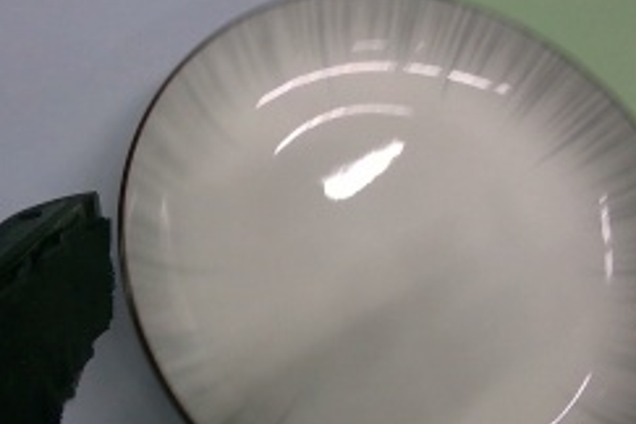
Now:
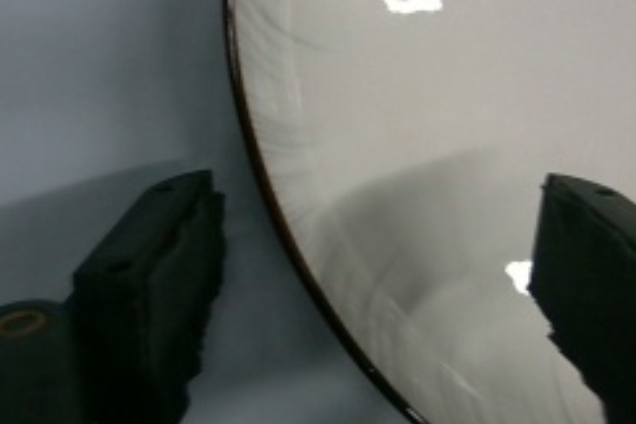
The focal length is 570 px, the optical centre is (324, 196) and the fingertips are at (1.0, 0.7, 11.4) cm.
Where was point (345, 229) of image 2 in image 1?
[240, 398]
